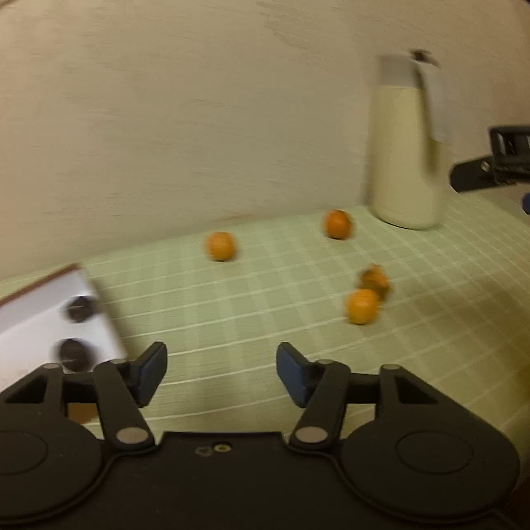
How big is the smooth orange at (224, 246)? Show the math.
Physical span ≈ 3.8 cm
Endpoints: (205, 246), (235, 246)
Span in the image = 235 - 205 = 30 px
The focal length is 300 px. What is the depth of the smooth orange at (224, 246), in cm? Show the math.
Distance = focal length · physical span / span in the image = 300 · 3.8 / 30 = 38.0 cm
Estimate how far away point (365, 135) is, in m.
0.441
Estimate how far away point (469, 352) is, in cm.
20.3
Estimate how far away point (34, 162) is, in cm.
39.9
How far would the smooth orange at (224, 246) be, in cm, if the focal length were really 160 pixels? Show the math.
Distance = focal length · physical span / span in the image = 160 · 3.8 / 30 = 20.3 cm
